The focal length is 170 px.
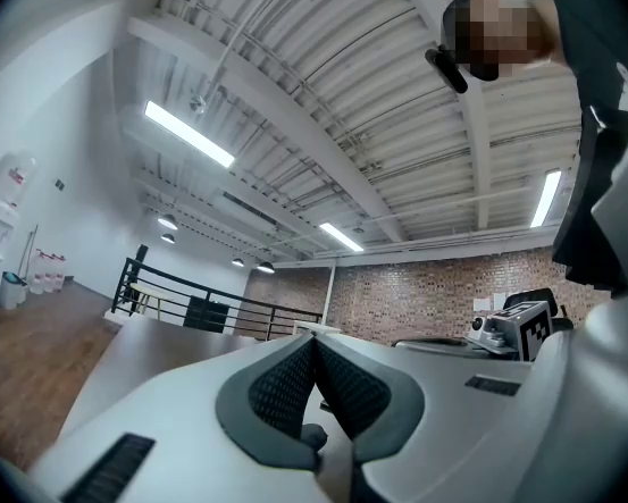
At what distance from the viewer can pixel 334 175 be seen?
6.632 feet

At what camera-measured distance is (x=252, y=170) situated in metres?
2.711

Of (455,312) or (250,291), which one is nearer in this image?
(455,312)

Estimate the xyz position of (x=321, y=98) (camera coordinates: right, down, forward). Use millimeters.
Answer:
(77, -1594, 1413)

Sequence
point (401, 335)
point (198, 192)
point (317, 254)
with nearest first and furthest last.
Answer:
point (401, 335)
point (198, 192)
point (317, 254)

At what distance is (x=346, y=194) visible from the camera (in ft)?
9.345

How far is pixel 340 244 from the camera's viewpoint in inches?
186.81

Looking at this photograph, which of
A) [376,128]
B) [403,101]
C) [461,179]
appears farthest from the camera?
[461,179]

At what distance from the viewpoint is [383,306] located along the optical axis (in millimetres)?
3635

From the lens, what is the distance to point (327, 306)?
4608mm

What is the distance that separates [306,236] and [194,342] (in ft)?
11.569

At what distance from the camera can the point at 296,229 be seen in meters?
3.960

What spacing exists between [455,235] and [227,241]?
21.690 ft

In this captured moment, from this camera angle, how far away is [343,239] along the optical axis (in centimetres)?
318.0

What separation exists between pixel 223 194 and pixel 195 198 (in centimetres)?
164.9

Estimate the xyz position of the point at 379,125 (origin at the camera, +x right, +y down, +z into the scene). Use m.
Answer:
(0.733, -1.410, 1.575)

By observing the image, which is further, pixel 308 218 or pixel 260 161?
pixel 308 218

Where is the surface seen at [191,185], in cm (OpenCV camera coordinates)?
(-292.4, -155.2, 342.4)

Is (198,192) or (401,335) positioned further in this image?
(198,192)

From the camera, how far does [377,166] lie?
212.0 cm

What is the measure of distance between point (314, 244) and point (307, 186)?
231.0 centimetres

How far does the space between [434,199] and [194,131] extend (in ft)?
11.304

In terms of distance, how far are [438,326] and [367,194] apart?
2776 millimetres
